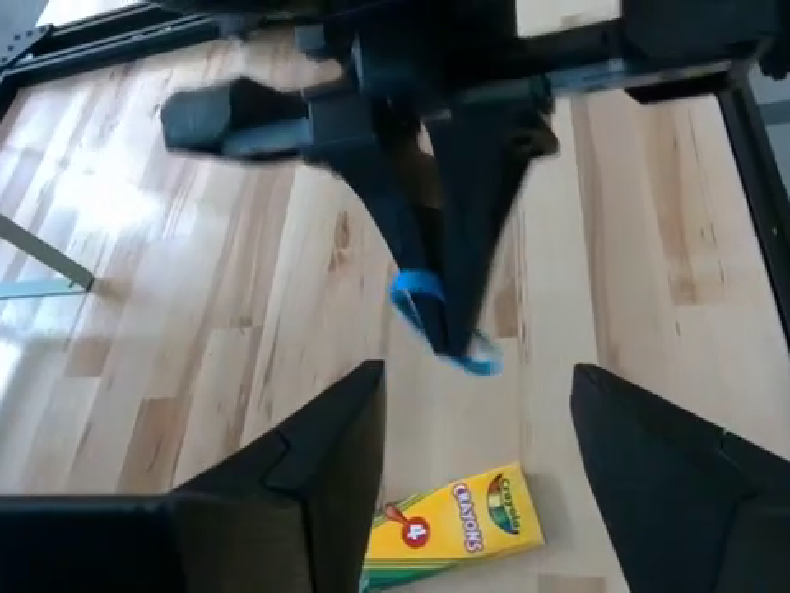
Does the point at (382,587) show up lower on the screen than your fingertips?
yes
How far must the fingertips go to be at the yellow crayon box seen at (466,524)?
18.3cm
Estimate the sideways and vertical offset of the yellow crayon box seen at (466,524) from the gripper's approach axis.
right by 0.9cm and down by 14.2cm
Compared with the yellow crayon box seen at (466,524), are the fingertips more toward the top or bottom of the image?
top
